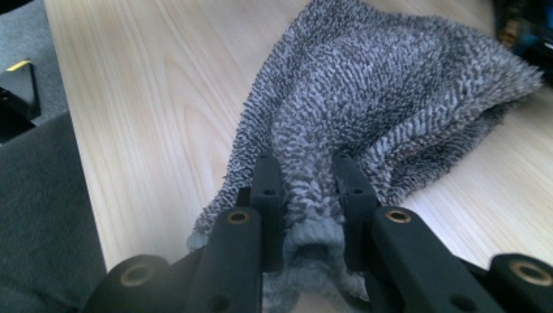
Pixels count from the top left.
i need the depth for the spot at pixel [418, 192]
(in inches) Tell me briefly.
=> Somewhere near 4.3 in.
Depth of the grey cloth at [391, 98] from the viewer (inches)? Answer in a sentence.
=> I'd estimate 4.1 in.
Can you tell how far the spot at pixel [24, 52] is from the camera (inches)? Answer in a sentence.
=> It's about 44.7 in away.
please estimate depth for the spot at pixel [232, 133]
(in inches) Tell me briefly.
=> Roughly 6.2 in from the viewpoint.
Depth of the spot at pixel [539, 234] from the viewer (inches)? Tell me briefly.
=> Close to 4.4 in.
